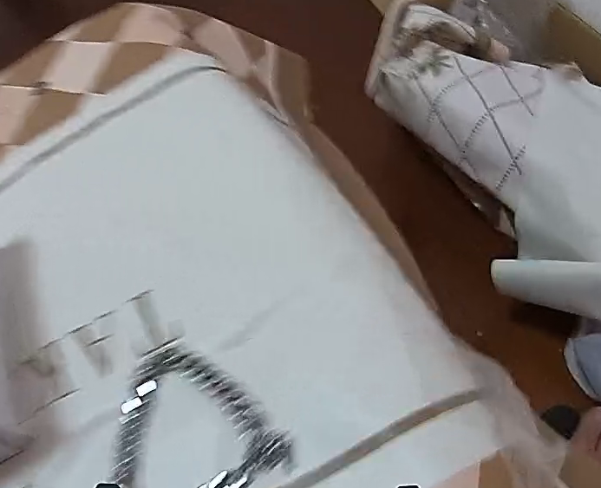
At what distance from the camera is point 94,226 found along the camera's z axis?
25.0cm

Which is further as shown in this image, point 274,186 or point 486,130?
point 486,130

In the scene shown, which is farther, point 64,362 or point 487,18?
point 487,18

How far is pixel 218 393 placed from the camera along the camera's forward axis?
0.634ft

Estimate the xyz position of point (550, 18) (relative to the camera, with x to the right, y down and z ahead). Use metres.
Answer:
(0.366, -0.350, 0.683)

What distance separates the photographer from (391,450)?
0.170 m

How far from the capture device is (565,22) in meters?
0.664

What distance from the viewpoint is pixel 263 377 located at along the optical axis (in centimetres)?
19.4

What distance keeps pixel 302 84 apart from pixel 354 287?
11.05 inches

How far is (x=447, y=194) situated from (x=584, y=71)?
28.4cm

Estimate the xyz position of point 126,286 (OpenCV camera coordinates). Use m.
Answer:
(-0.077, 0.017, 0.227)

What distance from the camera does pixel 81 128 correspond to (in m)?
0.295

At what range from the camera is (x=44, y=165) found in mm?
285

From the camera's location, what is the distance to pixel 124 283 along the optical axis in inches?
8.99

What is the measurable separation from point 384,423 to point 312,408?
27 millimetres

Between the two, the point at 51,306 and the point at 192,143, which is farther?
the point at 192,143

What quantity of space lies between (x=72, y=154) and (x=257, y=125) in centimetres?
10.7
